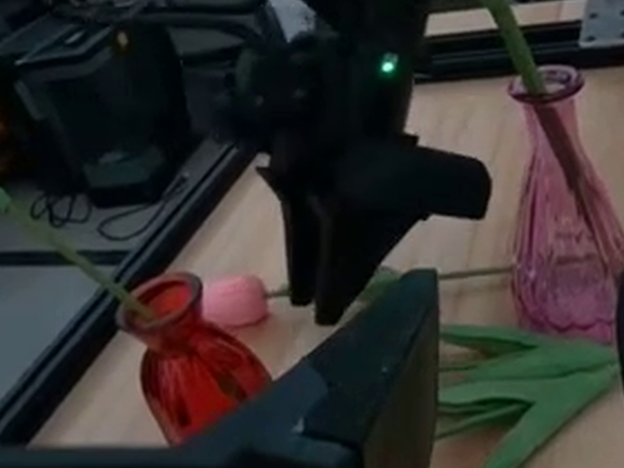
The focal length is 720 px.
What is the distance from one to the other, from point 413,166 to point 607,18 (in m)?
0.423

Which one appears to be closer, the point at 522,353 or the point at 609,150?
the point at 522,353

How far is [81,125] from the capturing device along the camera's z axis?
2438 millimetres

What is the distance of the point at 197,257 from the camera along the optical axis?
1.837 feet

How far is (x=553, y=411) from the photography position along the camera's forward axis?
33.5 cm

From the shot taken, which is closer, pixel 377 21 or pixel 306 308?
pixel 377 21

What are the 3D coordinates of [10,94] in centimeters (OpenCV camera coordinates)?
(-93.5, -45.0, 251.6)

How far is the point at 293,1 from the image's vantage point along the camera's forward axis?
13.99 inches

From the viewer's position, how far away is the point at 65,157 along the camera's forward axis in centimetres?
254.4

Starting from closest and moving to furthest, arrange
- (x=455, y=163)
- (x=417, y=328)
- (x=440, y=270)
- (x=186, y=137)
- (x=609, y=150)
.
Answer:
(x=417, y=328)
(x=455, y=163)
(x=440, y=270)
(x=609, y=150)
(x=186, y=137)

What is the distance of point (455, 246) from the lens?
473 millimetres

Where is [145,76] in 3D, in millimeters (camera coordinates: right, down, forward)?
(-523, -514, 2479)

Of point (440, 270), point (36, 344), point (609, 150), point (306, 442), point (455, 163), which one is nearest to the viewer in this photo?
point (306, 442)

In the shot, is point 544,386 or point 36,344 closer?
point 544,386

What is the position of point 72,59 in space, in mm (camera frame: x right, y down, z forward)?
(-684, -518, 2276)

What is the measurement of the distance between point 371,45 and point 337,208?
8.0 cm

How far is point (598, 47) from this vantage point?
59.9cm

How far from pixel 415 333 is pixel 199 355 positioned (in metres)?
0.269

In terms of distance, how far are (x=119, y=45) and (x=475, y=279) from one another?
214.1 centimetres

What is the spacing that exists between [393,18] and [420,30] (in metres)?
0.014

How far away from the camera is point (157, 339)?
33.3 cm

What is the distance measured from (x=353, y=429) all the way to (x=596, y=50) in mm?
620

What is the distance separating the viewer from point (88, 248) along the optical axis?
92.87 inches
